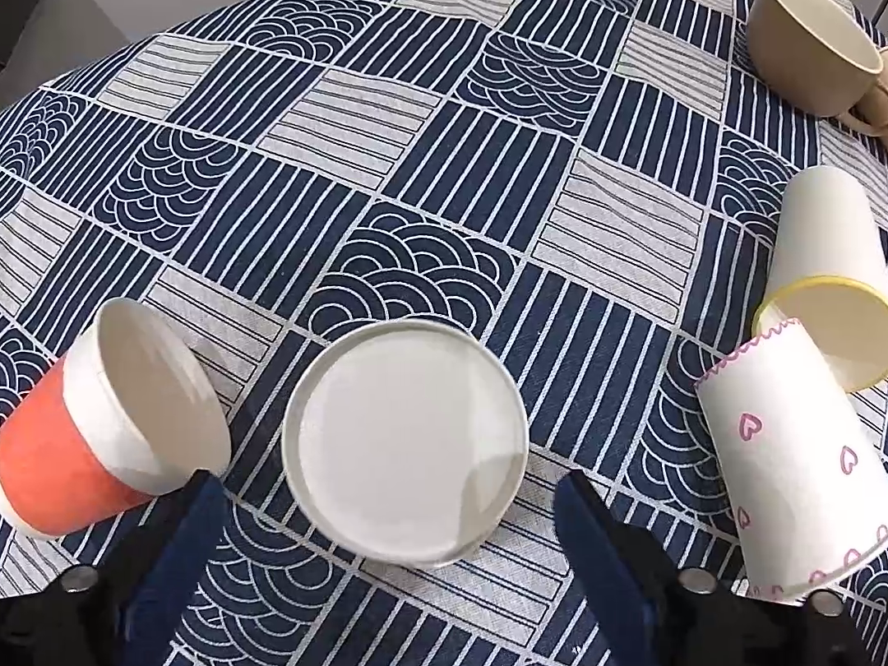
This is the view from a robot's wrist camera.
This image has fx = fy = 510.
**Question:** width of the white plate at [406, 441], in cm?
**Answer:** 5.3 cm

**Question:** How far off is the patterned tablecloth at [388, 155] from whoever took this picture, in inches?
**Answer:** 9.4 in

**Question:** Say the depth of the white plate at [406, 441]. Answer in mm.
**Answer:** 105 mm

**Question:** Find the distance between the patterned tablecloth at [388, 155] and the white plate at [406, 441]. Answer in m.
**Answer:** 0.175 m

